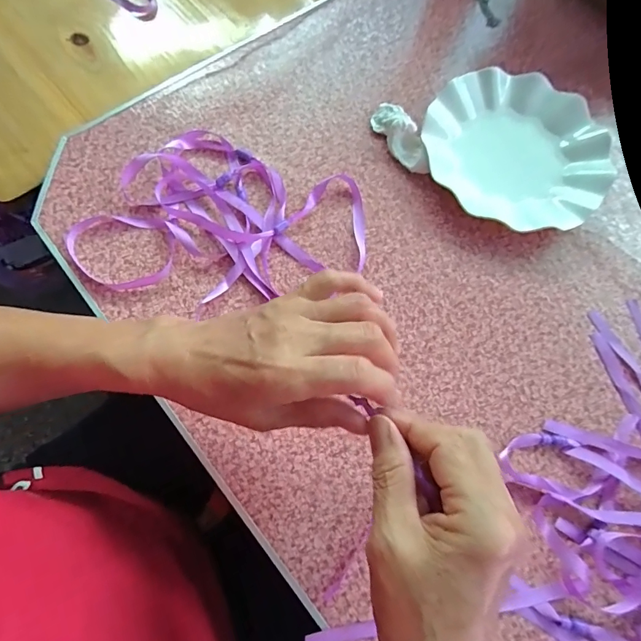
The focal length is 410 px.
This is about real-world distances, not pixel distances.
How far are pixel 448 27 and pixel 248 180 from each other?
0.303 meters

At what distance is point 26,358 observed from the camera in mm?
262

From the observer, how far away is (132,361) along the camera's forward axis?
9.70 inches

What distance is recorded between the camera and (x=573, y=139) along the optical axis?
16.33 inches

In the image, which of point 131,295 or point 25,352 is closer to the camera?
point 25,352

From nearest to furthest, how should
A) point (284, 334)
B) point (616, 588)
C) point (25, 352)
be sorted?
point (284, 334), point (25, 352), point (616, 588)

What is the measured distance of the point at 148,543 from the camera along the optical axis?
31.5cm

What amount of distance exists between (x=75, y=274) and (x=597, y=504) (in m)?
0.471

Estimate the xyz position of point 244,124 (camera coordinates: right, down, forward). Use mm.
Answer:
(-78, -201, 419)

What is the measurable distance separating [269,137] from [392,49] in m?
0.184

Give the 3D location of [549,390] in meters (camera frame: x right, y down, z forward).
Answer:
(0.196, 0.060, 0.349)

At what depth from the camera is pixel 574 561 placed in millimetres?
284

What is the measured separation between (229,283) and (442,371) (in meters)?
0.201

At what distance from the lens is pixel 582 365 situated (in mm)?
357

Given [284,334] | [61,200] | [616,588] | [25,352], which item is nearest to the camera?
[284,334]

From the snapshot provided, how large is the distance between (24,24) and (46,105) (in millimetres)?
127

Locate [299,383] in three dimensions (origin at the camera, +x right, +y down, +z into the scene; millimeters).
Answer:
(-11, 33, 217)

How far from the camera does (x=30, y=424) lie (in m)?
0.442

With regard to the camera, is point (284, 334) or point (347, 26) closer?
point (284, 334)

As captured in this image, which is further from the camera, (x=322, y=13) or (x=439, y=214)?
(x=322, y=13)

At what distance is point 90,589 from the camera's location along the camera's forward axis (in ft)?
0.743

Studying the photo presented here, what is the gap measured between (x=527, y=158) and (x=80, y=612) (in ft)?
1.639

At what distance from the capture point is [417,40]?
1.519ft
